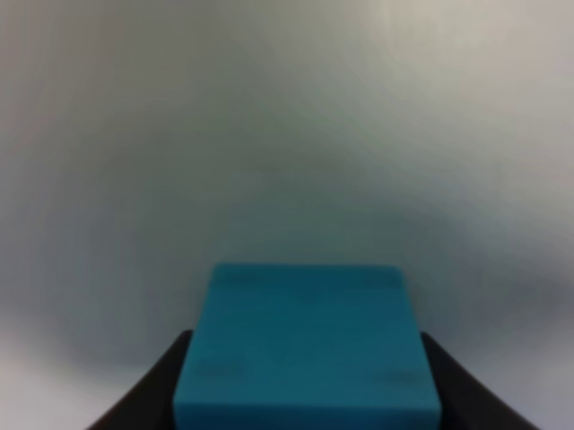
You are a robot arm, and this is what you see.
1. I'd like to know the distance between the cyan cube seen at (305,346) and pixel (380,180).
4.0 cm
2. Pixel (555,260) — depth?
12.5 cm
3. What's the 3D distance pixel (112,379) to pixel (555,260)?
11.2 cm
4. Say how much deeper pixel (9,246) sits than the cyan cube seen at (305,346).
2.5 cm
